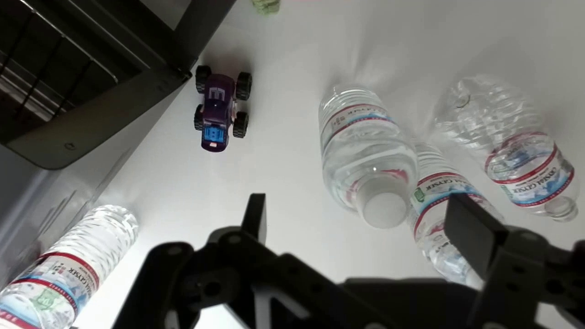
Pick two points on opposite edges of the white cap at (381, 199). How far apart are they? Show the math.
True size ~ 3.1 cm
Edge pixels: (381, 176), (383, 228)
Apparent size = sqrt((383 - 381)**2 + (228 - 176)**2) = 52 px
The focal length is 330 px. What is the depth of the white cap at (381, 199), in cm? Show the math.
Depth = focal length * true size / apparent size = 330 * 3.1 / 52 = 19.7 cm
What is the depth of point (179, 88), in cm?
33.0
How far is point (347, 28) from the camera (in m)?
0.337
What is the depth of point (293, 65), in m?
0.355
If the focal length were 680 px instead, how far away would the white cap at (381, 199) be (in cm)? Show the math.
Depth = focal length * true size / apparent size = 680 * 3.1 / 52 = 40.5 cm
